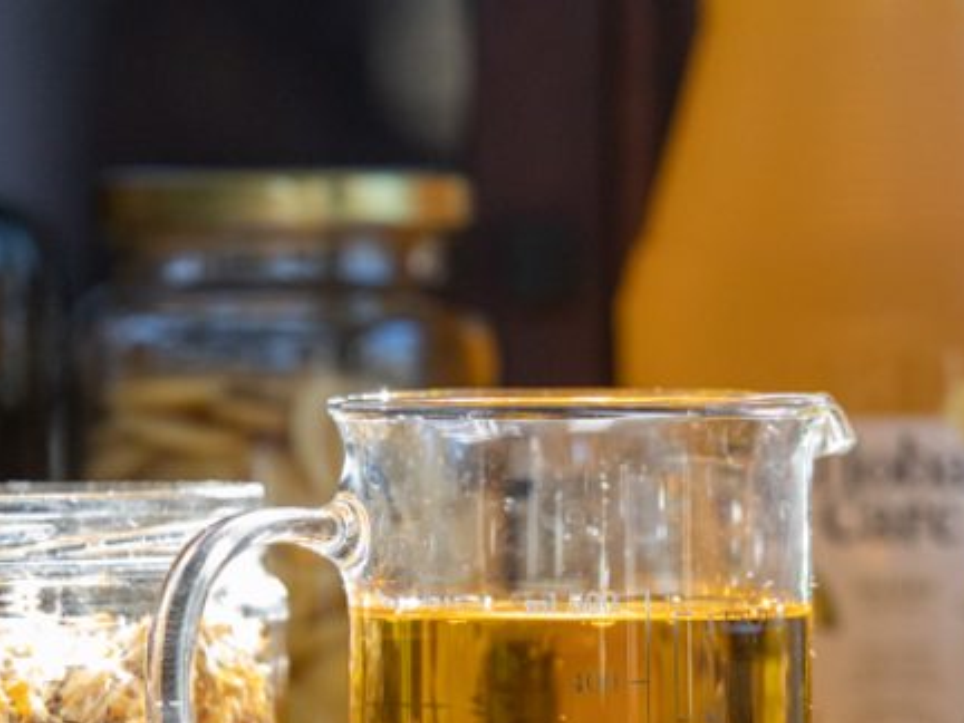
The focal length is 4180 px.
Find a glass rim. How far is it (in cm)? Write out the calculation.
Location: (601, 407)
Endpoints: (329, 402), (851, 425)
Size in the image = √((851 − 329)² + (425 − 402)²) = 523 px
True size ≈ 8.7 cm
Distance from the camera = focal length × true size / size in the image = 4180 × 8.7 / 523 = 69.5 cm
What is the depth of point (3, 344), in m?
0.943
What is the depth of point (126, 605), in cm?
71.1
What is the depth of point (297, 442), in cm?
90.0
